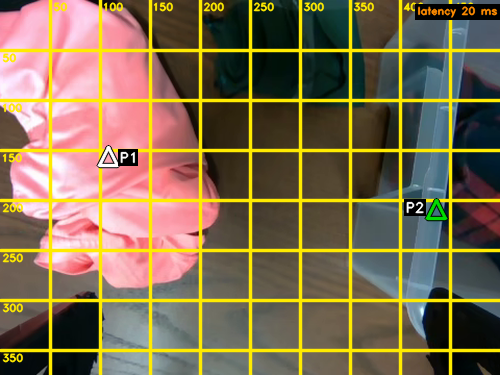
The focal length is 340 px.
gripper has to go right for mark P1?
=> no
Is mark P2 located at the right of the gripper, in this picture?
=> yes
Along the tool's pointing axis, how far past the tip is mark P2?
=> 100 millimeters from the fingertips.
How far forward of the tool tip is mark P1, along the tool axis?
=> About 160 millimeters along the axis.
